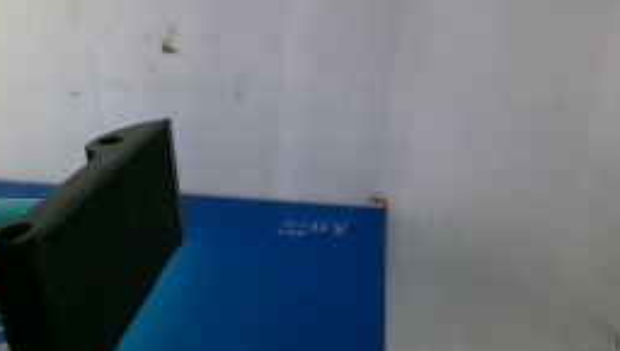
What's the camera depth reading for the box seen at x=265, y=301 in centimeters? 20.7 centimetres
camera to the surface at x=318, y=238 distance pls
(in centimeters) 25.2 centimetres
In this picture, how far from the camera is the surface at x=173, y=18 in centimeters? 26.6 centimetres
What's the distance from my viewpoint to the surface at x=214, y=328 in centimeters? 19.3 centimetres
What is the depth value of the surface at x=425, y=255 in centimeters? 29.4 centimetres
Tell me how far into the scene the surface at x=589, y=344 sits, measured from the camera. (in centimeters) 30.1 centimetres
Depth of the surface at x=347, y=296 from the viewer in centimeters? 21.0 centimetres
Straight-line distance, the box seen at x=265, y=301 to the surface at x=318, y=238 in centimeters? 5.3 centimetres
